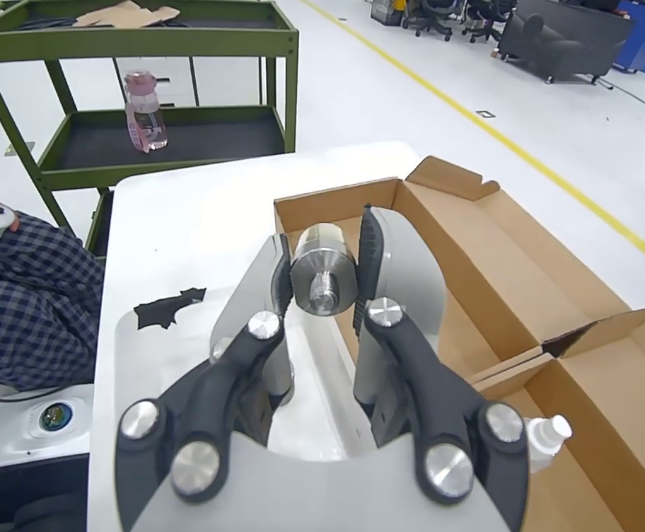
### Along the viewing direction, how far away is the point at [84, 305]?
68.3 cm.

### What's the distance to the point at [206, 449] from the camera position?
6.2 cm.

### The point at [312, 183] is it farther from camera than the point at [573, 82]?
No.

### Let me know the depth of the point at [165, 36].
64.5 cm.

